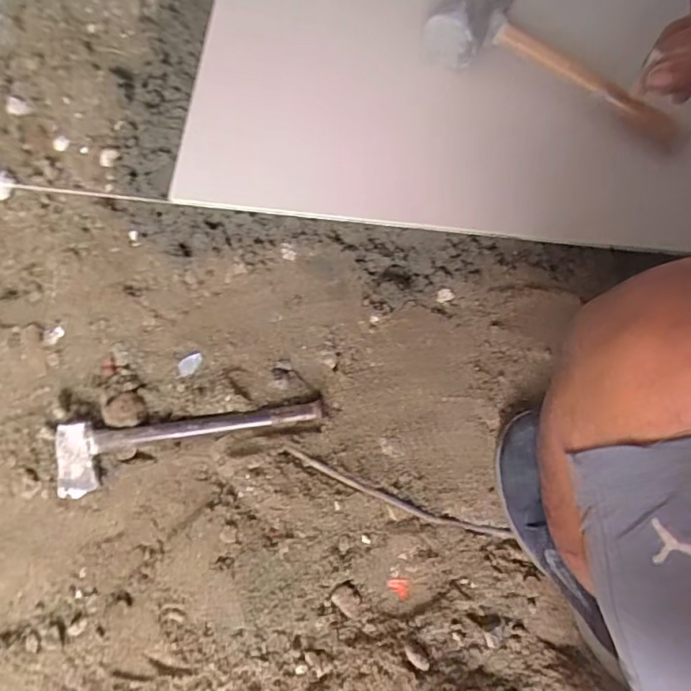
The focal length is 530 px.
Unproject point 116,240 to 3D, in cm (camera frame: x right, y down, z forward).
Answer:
(-27.5, -12.6, 64.1)

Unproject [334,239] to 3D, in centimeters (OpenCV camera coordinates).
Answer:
(-1.2, -12.2, 61.4)

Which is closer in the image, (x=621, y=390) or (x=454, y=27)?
(x=621, y=390)

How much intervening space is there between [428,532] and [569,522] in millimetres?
268

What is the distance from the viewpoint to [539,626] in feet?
1.68

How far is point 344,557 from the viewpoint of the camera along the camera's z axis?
1.741 ft

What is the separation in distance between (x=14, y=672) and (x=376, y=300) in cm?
51.9

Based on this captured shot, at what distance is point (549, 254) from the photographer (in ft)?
1.98

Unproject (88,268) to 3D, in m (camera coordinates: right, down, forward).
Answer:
(-0.298, -0.089, 0.618)

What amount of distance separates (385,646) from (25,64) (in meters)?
0.79

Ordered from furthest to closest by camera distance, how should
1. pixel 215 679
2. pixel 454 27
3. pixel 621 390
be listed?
pixel 454 27, pixel 215 679, pixel 621 390

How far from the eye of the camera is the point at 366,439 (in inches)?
22.35

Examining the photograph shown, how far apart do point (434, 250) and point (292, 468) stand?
290 millimetres

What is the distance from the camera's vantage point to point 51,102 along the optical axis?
2.183 ft

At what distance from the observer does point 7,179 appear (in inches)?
25.34

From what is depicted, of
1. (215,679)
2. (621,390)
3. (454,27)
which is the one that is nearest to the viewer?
(621,390)

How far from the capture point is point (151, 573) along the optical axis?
0.52 meters

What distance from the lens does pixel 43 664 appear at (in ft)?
1.67

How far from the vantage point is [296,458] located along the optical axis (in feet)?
1.81

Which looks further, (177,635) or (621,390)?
(177,635)

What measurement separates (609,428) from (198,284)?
1.661 feet

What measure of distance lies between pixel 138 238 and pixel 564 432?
547 mm
